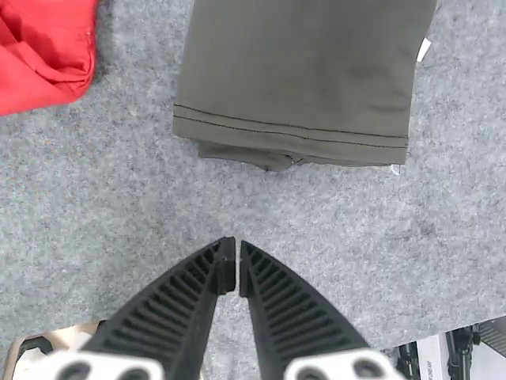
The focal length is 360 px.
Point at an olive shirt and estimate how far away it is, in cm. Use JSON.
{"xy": [307, 79], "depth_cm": 23.5}
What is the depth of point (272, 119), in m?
0.235
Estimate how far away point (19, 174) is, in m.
0.238
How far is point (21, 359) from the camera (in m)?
0.251
